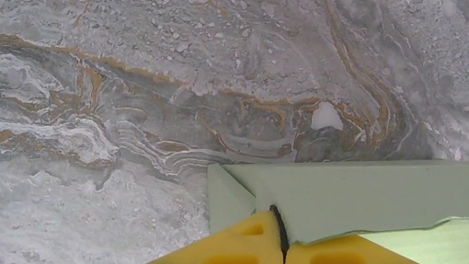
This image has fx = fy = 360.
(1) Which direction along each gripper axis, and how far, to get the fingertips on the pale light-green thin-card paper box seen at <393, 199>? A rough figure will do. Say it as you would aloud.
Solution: Twenty-seven millimetres to the right, twelve millimetres up, zero millimetres forward
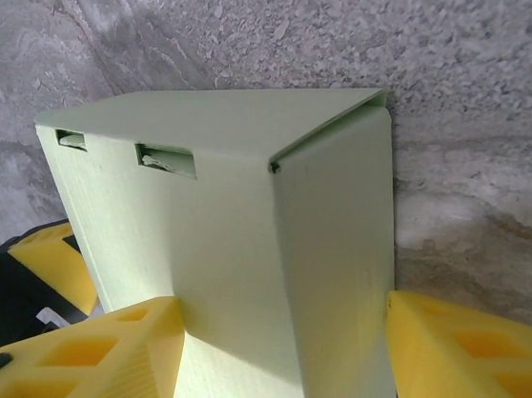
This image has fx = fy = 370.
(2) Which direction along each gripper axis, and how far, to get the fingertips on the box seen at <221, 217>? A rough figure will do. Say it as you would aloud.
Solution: Twelve millimetres to the left, thirty-five millimetres up, eleven millimetres back
